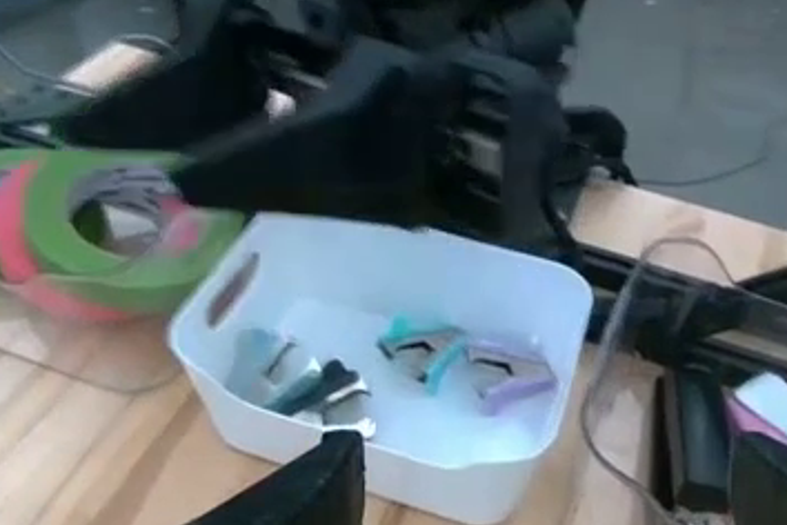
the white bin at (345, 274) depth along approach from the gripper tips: 34 centimetres
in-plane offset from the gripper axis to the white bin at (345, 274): 10 centimetres left and 6 centimetres down
